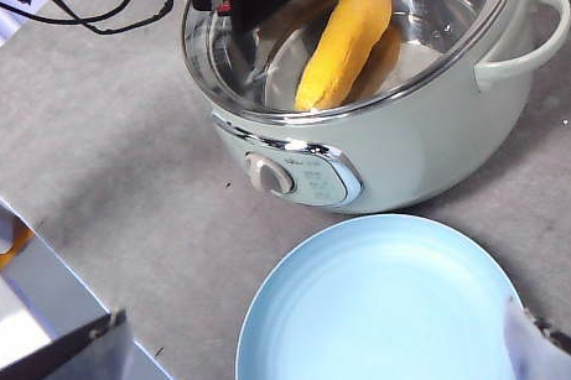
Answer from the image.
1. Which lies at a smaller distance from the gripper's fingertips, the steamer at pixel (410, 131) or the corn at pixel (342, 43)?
steamer
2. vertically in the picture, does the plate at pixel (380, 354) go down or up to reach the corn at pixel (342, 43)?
up
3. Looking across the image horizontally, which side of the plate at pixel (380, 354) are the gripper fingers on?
left
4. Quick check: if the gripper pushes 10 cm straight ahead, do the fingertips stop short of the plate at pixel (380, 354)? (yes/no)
yes
